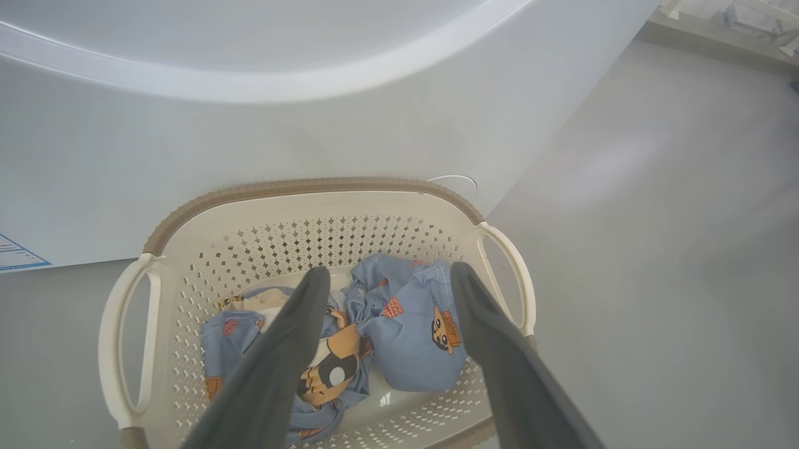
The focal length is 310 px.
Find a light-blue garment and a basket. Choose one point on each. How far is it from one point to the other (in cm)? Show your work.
Light-blue garment: at (420, 366), depth ≈ 29.2 cm
Basket: at (240, 242), depth ≈ 30.0 cm
Difference in the image plane ≈ 21.3 cm
Depth difference = 30.0 − 29.2 = 0.8 cm
Distance = √(difference in the image plane² + depth difference²) = √(21.3² + 0.8²) = 21.3 cm
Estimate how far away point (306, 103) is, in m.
0.214
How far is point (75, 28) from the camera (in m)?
0.153
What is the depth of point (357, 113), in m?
0.234
